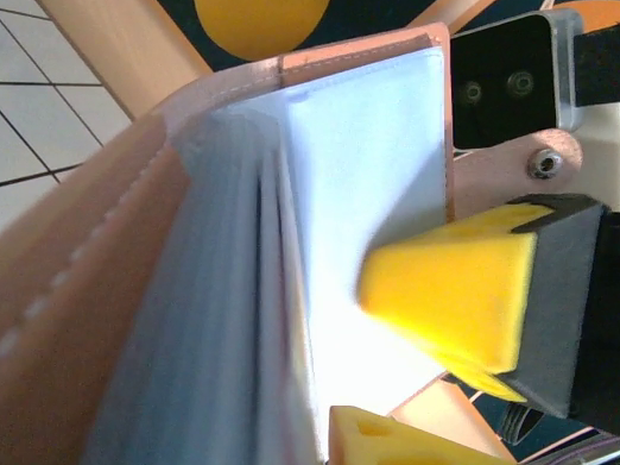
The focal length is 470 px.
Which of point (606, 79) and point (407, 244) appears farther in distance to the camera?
point (606, 79)

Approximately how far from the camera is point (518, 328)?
0.111m

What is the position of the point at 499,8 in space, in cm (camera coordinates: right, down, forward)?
(21.2, -25.0, 54.8)

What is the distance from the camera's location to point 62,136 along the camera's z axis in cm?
46.1

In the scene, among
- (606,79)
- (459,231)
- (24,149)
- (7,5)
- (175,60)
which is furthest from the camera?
(175,60)

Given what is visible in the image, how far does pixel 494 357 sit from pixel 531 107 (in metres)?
0.094

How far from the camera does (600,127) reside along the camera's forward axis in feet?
0.534

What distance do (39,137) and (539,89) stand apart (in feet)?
1.407

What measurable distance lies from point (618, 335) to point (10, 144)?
445 mm

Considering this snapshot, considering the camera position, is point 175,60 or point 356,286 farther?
point 175,60

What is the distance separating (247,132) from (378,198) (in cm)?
4.0

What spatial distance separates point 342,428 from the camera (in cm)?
7.8

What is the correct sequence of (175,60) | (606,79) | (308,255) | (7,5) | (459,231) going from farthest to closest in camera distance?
(175,60)
(7,5)
(606,79)
(459,231)
(308,255)

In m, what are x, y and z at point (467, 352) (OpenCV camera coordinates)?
(0.037, 0.028, 0.110)

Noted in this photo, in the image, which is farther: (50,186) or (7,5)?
(7,5)

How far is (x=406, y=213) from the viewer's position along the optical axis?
0.393 ft

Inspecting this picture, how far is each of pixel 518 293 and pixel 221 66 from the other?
0.582 metres

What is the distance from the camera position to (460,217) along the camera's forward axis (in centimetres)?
16.3

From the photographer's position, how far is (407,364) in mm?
136

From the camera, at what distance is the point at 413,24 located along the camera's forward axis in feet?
1.862

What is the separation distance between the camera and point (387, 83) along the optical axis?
10.3 centimetres

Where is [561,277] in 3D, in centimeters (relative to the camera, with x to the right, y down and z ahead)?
(6.4, 1.2, 12.2)

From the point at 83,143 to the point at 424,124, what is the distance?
1.501 feet
